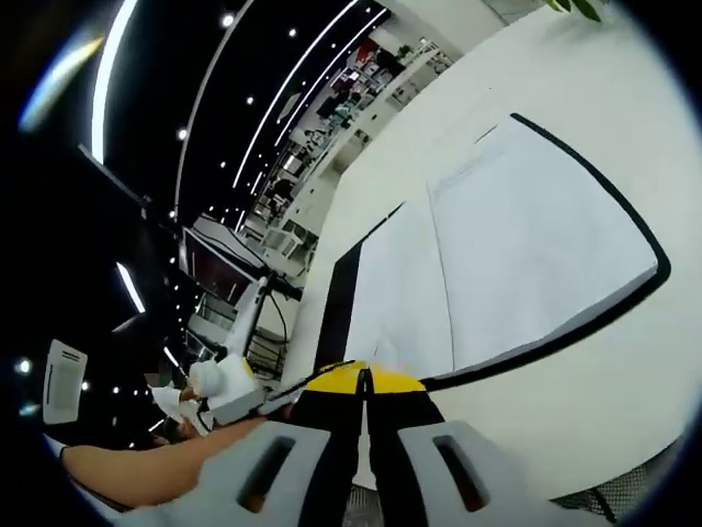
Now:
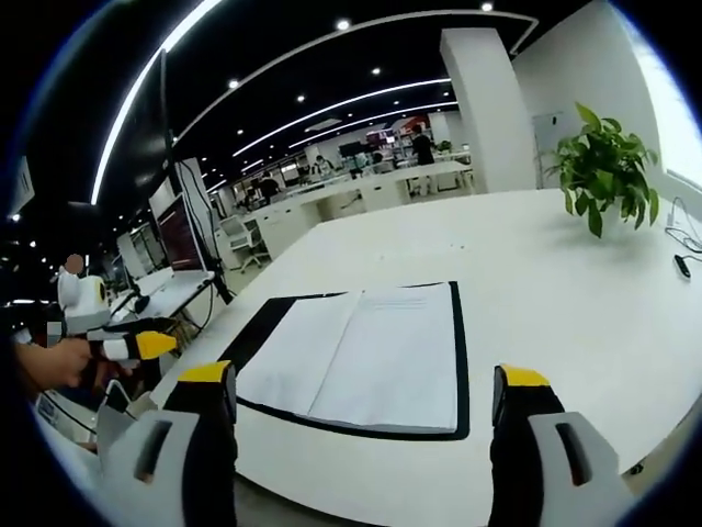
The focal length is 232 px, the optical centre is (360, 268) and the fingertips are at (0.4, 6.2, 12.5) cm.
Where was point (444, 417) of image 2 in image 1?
[638, 259]
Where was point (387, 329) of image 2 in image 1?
[485, 194]
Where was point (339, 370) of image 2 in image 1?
[460, 282]
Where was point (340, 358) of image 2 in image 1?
[451, 263]
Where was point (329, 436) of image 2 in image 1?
[504, 378]
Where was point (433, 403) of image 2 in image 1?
[614, 246]
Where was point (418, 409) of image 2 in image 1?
[604, 266]
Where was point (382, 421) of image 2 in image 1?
[568, 310]
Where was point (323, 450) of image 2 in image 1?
[500, 403]
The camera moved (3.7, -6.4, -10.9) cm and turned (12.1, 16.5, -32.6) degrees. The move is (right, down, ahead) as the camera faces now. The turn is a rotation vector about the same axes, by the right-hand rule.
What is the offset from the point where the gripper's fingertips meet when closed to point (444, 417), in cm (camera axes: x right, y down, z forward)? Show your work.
Match in image 1: (638, 259)
Lens distortion: too large to triangulate
Depth ≈ 20.7 cm
Right of the camera ≈ 9.4 cm
Down from the camera ≈ 16.6 cm
Offset = (right, down, depth) − fingertips = (9.4, 16.6, 20.7) − (0.4, 6.2, 12.5) = (9.0, 10.4, 8.2) cm
Between the fingers? no
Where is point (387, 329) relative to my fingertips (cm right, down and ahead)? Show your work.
Match in image 1: (485, 194)
Lens distortion: too large to triangulate
Depth ≈ 37.2 cm
Right of the camera ≈ 4.5 cm
Down from the camera ≈ 10.1 cm
Offset = (right, down, depth) − fingertips = (4.5, 10.1, 37.2) − (0.4, 6.2, 12.5) = (4.1, 3.9, 24.7) cm
Between the fingers? no
